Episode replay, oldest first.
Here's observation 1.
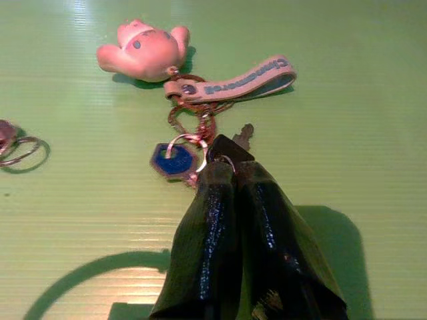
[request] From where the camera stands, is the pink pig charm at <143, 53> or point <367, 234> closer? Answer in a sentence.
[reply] Checking the pink pig charm at <143, 53> against point <367, 234>, the one with less depth is point <367, 234>.
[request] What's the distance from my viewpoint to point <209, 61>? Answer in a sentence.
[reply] The z-distance from the camera to point <209, 61> is 168 millimetres.
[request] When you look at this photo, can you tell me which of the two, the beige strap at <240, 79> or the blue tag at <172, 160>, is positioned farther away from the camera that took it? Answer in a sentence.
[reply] Between the blue tag at <172, 160> and the beige strap at <240, 79>, the one that lies farther from the camera is the beige strap.
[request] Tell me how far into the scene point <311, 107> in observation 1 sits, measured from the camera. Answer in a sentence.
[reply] Point <311, 107> in observation 1 appears at a camera distance of 151 millimetres.
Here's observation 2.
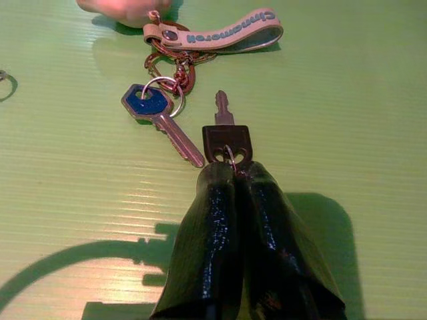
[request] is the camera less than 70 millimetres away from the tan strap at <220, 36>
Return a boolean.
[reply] False
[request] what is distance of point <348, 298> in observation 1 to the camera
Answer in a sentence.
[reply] Measured from the camera, point <348, 298> in observation 1 is 102 millimetres away.
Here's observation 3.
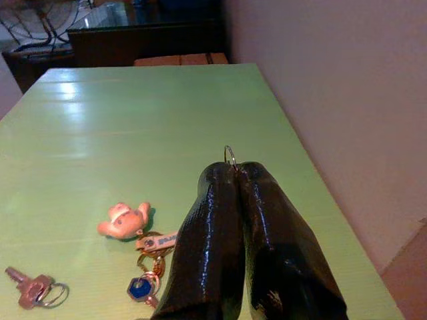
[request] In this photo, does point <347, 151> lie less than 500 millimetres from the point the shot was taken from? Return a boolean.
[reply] True
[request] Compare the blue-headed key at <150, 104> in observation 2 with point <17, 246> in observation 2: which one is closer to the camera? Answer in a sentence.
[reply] Between the blue-headed key at <150, 104> in observation 2 and point <17, 246> in observation 2, the one more in the foreground is point <17, 246> in observation 2.
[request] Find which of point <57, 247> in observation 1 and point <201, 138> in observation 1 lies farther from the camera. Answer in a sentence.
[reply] When point <57, 247> in observation 1 and point <201, 138> in observation 1 are compared by camera distance, the farther is point <201, 138> in observation 1.
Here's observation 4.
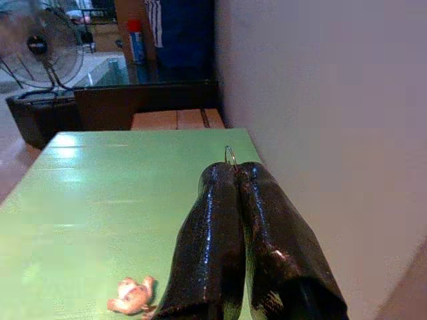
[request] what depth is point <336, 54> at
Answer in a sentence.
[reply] The camera sees point <336, 54> at a depth of 266 millimetres.
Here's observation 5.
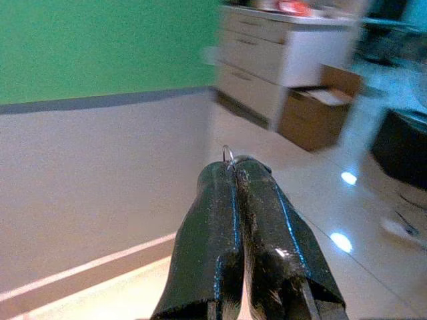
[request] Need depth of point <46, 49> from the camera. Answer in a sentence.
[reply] The estimated depth of point <46, 49> from the camera is 476 millimetres.
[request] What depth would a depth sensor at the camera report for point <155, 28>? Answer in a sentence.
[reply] From the lens, point <155, 28> is about 541 millimetres away.
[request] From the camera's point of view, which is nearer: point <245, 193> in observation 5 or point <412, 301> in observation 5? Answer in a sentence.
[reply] Between point <412, 301> in observation 5 and point <245, 193> in observation 5, the nearer to the camera turns out to be point <245, 193> in observation 5.
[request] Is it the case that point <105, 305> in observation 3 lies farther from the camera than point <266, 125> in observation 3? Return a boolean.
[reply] False
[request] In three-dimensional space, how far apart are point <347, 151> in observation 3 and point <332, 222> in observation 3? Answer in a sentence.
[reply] The distance of point <347, 151> in observation 3 from point <332, 222> in observation 3 is about 78 millimetres.
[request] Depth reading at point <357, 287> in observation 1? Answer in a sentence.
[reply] The estimated depth of point <357, 287> in observation 1 from the camera is 104 millimetres.
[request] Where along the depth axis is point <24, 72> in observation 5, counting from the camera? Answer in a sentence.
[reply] Point <24, 72> in observation 5 lies at roughly 478 millimetres from the camera.
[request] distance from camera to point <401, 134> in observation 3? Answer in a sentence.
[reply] The distance from the camera to point <401, 134> in observation 3 is 207 millimetres.
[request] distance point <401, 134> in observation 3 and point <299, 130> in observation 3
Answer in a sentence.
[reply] Taking depth into account, point <401, 134> in observation 3 and point <299, 130> in observation 3 are 197 millimetres apart.
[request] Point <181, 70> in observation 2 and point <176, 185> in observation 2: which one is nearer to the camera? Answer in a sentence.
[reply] Checking point <181, 70> in observation 2 against point <176, 185> in observation 2, the one with less depth is point <176, 185> in observation 2.
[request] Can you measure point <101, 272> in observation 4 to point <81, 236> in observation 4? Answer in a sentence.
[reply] The real-world distance between point <101, 272> in observation 4 and point <81, 236> in observation 4 is approximately 73 millimetres.
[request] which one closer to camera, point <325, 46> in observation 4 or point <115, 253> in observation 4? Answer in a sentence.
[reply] Of point <325, 46> in observation 4 and point <115, 253> in observation 4, the lower depth value goes to point <325, 46> in observation 4.
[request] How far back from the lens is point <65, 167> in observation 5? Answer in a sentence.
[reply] From where the picture was taken, point <65, 167> in observation 5 is about 618 millimetres away.
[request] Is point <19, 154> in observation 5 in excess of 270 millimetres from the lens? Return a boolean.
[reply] True
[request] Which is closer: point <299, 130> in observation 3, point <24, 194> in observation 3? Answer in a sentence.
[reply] Comparing how far point <299, 130> in observation 3 and point <24, 194> in observation 3 are from the camera, the nearer is point <24, 194> in observation 3.
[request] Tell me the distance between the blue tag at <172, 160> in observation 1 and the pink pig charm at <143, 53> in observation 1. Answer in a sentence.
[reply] From the blue tag at <172, 160> in observation 1 to the pink pig charm at <143, 53> in observation 1 it is 60 millimetres.
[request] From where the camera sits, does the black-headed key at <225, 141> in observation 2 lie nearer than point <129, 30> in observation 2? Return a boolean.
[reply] True
